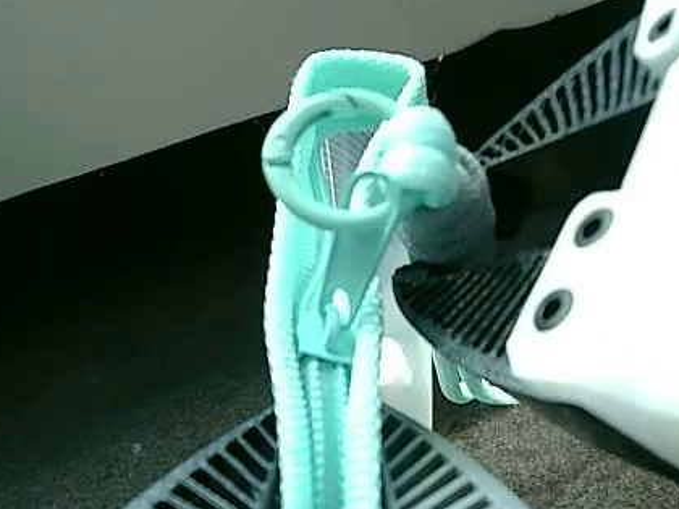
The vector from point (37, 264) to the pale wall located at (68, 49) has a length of 12 centimeters.
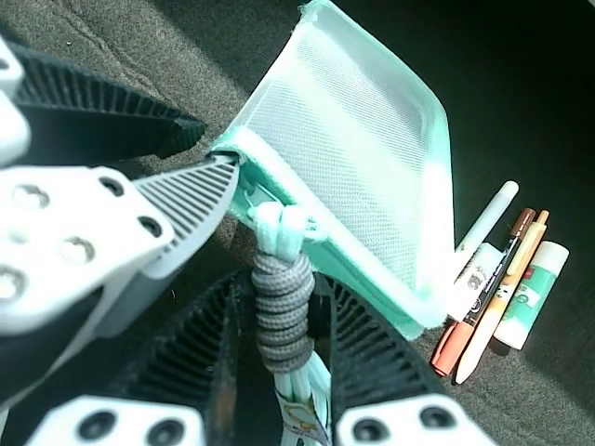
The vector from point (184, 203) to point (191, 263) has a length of 18 centimeters.
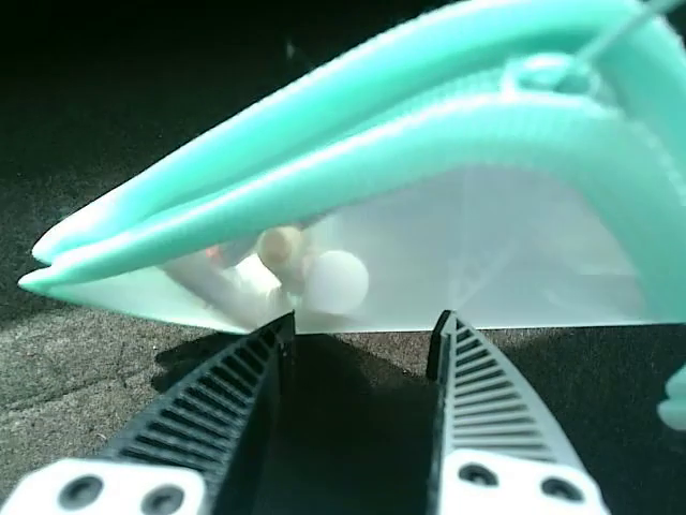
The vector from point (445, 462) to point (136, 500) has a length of 5 centimeters.
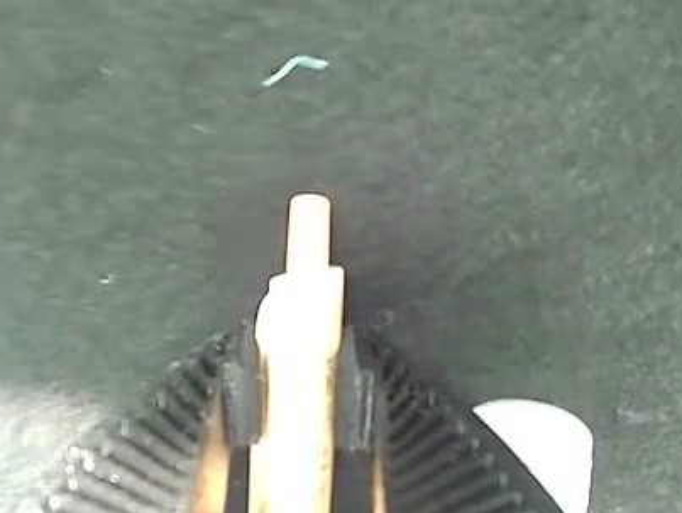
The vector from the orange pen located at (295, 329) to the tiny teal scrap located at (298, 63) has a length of 4 centimeters.
